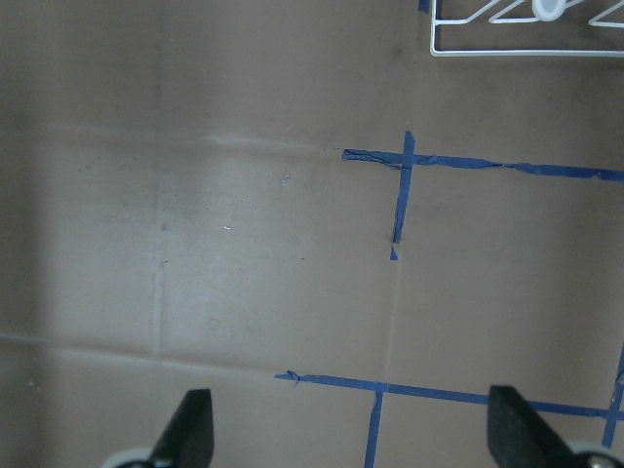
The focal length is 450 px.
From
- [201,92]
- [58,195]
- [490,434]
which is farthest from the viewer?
[58,195]

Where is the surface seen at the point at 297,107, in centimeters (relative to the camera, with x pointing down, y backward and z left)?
(-12.4, -44.5, 1.6)

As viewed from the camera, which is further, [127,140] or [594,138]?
[127,140]

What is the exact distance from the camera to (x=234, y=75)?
0.446 meters

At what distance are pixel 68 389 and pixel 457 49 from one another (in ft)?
1.822

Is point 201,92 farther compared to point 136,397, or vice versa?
point 136,397

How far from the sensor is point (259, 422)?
506 millimetres

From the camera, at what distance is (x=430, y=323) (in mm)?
468

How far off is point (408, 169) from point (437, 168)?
0.028 meters

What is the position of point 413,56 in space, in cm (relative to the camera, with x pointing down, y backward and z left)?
(-16.8, -42.7, -9.4)

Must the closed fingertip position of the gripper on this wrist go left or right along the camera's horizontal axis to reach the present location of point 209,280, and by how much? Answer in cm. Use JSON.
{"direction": "left", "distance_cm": 12.4}

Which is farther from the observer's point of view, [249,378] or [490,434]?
[249,378]

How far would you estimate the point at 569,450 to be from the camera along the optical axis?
0.112 m

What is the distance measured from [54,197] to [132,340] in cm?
17.7

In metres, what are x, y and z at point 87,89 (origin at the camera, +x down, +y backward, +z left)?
(-0.148, -0.462, 0.232)

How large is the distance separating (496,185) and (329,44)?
21.1 cm

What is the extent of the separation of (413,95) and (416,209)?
0.109m

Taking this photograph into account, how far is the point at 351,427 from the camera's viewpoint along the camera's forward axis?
0.496m

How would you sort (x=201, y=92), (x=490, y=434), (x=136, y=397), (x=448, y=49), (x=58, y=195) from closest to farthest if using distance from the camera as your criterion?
1. (x=490, y=434)
2. (x=448, y=49)
3. (x=201, y=92)
4. (x=58, y=195)
5. (x=136, y=397)

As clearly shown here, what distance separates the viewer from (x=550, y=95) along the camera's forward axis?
421mm

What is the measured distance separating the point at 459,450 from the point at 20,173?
21.98 inches

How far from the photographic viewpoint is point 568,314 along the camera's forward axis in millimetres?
453

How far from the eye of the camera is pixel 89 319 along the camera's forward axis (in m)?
0.506

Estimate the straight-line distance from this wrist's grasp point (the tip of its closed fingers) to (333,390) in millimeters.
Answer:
350

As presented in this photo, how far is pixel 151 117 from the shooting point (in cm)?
46.0

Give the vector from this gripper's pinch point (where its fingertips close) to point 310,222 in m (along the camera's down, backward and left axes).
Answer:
(-0.069, -0.303, 0.015)

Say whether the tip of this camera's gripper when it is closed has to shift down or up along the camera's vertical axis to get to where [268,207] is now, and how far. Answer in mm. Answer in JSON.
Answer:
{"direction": "up", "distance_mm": 85}
